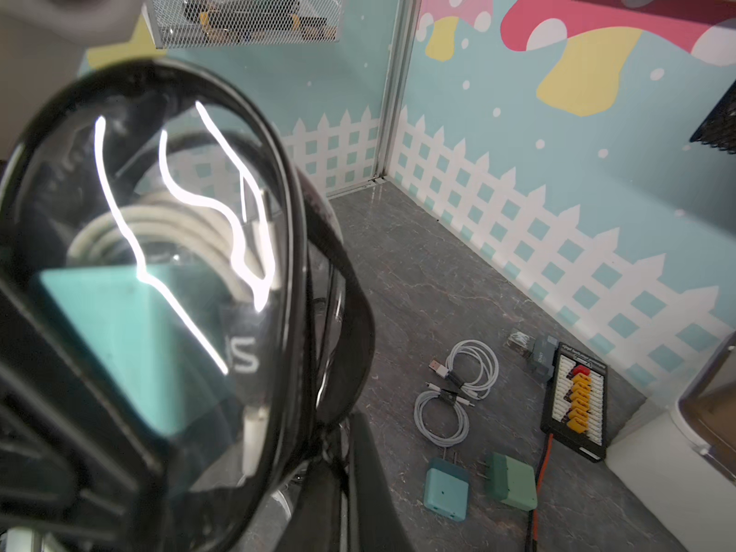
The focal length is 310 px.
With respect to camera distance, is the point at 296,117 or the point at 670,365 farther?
the point at 296,117

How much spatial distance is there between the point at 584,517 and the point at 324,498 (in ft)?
1.49

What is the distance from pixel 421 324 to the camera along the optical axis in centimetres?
52.4

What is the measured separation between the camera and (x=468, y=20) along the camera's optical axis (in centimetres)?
56.9

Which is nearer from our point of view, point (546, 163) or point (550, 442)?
point (550, 442)

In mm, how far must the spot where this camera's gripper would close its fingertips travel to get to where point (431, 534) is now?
334

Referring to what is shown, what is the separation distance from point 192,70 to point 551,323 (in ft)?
2.05

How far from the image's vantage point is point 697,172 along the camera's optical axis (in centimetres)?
41.5

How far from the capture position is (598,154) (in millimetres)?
485

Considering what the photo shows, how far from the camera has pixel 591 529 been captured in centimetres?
37.7

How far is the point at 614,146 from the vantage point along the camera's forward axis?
468 mm

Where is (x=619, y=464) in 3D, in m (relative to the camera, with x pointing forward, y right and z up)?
(0.401, 0.293, -0.206)

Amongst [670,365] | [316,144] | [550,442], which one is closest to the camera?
[550,442]

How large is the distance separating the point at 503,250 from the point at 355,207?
1.063 feet

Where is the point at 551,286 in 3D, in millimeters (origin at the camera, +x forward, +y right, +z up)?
(605, 333, -16)

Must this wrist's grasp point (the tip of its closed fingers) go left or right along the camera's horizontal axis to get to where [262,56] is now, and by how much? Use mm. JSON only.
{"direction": "left", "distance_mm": 183}

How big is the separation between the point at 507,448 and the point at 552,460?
55 millimetres

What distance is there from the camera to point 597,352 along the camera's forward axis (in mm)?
577

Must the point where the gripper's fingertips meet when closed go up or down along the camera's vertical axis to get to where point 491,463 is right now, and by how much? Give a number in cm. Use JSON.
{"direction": "down", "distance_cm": 15.6}

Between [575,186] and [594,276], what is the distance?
14.1 centimetres

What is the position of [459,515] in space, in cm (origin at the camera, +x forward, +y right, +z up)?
(34.0, 9.4, -23.3)

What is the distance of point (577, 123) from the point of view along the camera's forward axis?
1.614 ft

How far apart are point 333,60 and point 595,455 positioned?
73.4cm

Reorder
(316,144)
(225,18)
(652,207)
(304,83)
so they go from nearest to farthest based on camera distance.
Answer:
(225,18) < (652,207) < (304,83) < (316,144)

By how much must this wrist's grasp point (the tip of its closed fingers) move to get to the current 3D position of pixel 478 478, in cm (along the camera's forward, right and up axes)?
(29.4, 13.8, -17.6)

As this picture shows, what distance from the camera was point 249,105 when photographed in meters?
0.06
